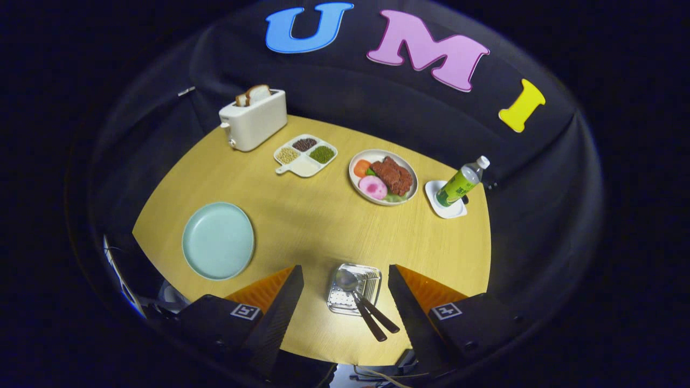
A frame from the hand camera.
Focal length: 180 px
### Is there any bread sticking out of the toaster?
Yes, there is.

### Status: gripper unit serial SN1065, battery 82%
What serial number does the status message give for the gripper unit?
SN1065

### If I drew a straight line from the toaster at (x=253, y=119) to the point at (x=323, y=226), how long would it be in centimeters? Number only.
39.1

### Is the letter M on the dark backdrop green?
No, the letter M is pink or light purple.

### Depth reading at the bottle at (x=461, y=182) in centimeters? Number only.
35.4

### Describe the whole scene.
A light wooden table holds a white toaster with bread, a divided dish of small grains or beans, a plate of food, a bottle on a small white dish, an empty pale green plate and a clear or metallic container with dark-handled utensils. Behind it, a dark cloth backdrop carries the colourful letters U, M and I. Two dark gripper fingers with orange parts reach in from the bottom.

